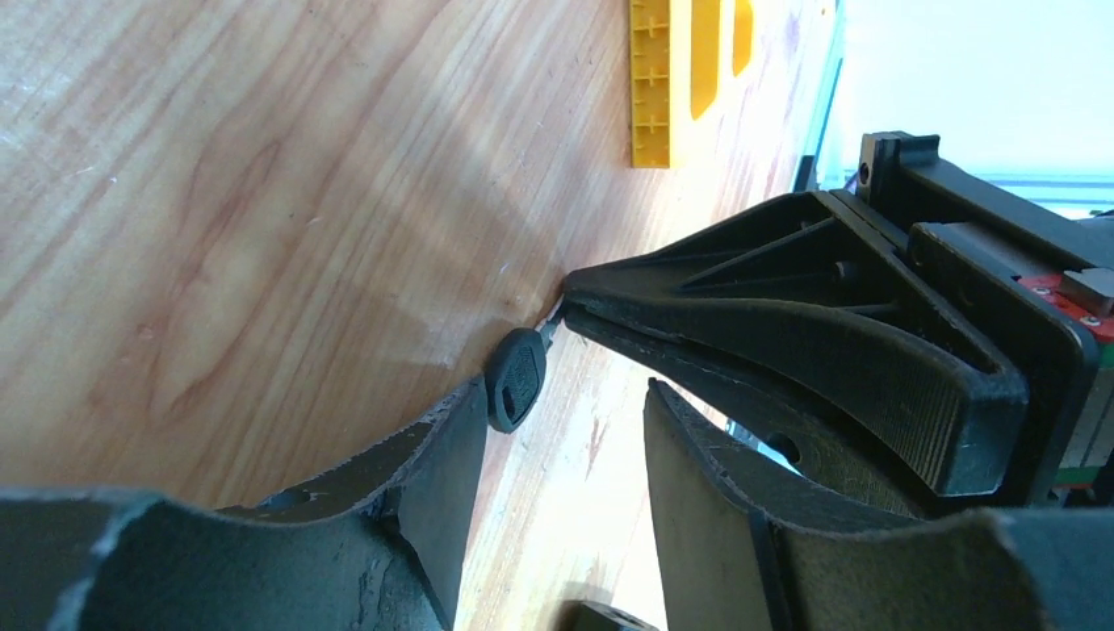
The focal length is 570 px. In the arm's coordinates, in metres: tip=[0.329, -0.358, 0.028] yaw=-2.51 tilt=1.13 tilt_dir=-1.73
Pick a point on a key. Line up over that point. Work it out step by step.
Key: pixel (516, 381)
Where the gripper would land: (561, 387)
Gap right in the image: about 0.003 m
Gap up in the image: about -0.002 m
Image right, in the arm's axes = (cos(yaw), sin(yaw)) = (cos(-2.51), sin(-2.51)) = (-0.807, -0.590)
Image up, in the arm's axes = (-sin(yaw), cos(yaw)) = (0.590, -0.807)
Move = gap right * image right + gap up * image up = 0.003 * (-0.807, -0.590) + (-0.002) * (0.590, -0.807) = (-0.004, 0.000) m
Goal = tip + move = (0.329, -0.358) + (-0.004, 0.000) = (0.325, -0.358) m
Distance to move = sqrt((-0.004)^2 + 0.000^2) = 0.004 m
Lined up to begin with (within 0.02 m)? 0.004 < 0.02, so yes
